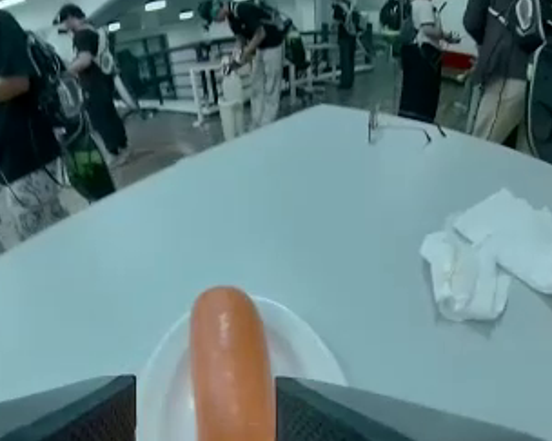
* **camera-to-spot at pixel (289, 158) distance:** 44 cm
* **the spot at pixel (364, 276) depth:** 23 cm
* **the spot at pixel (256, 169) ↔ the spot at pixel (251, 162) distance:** 3 cm
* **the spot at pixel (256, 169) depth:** 41 cm
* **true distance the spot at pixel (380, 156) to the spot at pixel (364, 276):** 26 cm
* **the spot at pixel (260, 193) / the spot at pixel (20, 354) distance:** 32 cm
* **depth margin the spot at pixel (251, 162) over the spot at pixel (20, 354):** 28 cm
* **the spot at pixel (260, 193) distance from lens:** 35 cm
